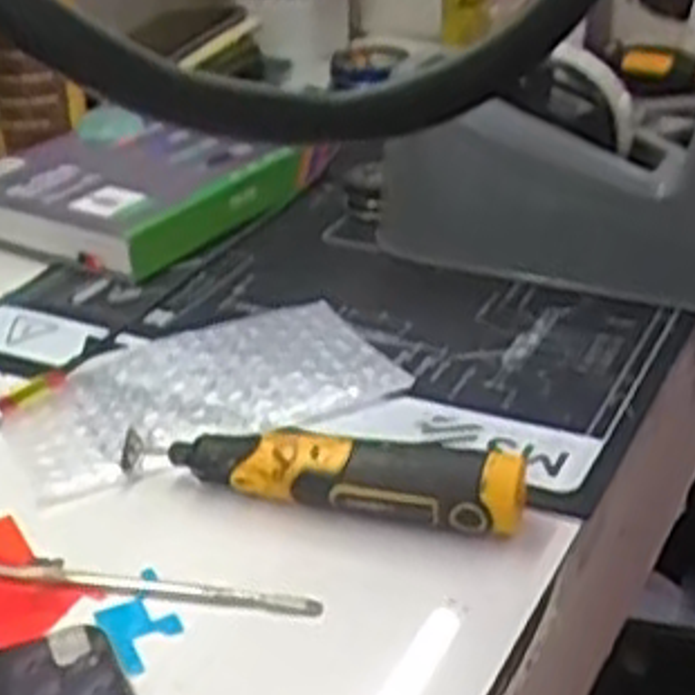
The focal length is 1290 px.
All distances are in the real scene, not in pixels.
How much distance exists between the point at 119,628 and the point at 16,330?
0.24 m

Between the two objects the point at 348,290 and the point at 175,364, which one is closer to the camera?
the point at 175,364

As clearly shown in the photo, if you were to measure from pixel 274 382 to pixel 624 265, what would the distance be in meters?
0.26

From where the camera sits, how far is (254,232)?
0.75 m

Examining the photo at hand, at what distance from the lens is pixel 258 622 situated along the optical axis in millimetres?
463

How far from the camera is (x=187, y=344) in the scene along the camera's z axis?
631 millimetres

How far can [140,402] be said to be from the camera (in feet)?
1.94

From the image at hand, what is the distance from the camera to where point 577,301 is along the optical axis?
681 mm

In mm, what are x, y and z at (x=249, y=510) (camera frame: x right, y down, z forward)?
(-40, 66, 523)

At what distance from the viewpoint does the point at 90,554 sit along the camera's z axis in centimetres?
50.0

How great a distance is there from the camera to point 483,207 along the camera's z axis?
79.5cm

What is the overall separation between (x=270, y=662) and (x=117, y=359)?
22.3 centimetres

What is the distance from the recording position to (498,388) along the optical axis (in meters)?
0.60

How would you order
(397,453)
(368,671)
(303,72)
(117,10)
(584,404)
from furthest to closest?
1. (117,10)
2. (303,72)
3. (584,404)
4. (397,453)
5. (368,671)

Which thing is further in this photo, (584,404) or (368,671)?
(584,404)

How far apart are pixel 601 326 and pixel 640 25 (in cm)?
58.5

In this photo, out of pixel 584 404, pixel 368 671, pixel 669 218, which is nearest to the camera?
pixel 368 671

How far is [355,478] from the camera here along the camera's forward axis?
0.51 metres

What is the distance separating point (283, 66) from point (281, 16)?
0.04m

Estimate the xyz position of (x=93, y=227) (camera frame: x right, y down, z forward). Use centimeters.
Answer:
(-14.7, -6.9, 73.7)

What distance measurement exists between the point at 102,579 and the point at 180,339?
0.18 metres

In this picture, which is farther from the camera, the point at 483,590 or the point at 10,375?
the point at 10,375

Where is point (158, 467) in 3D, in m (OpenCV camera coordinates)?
(-0.080, 0.051, 0.544)
